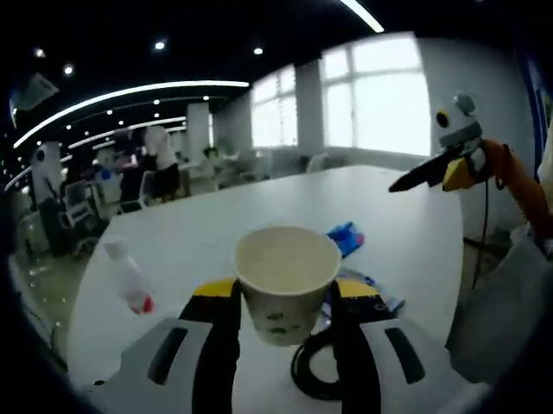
depth at the spot at pixel (262, 122): 13 feet
Euclidean the spot at pixel (262, 122)–the spot at pixel (247, 53): 6 feet
more remote of the spot at pixel (185, 301) and the spot at pixel (247, 53): the spot at pixel (247, 53)
the spot at pixel (304, 118) z distance from camera: 10 feet
distant one of the spot at pixel (259, 122), the spot at pixel (371, 171): the spot at pixel (259, 122)
the spot at pixel (149, 96) camera range: 11 feet
